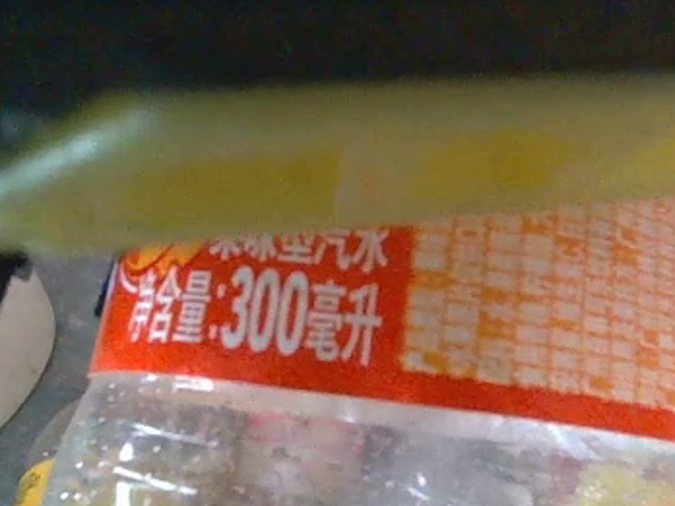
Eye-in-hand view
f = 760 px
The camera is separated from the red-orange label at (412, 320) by 5.3 cm.
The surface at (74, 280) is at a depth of 58.0 cm.
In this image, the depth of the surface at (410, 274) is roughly 5.2 cm.
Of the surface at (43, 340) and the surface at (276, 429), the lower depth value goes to the surface at (276, 429).
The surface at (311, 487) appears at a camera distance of 5.4 cm.
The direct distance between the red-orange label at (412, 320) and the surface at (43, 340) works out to 49.4 cm.
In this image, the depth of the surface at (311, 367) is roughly 5.4 cm.
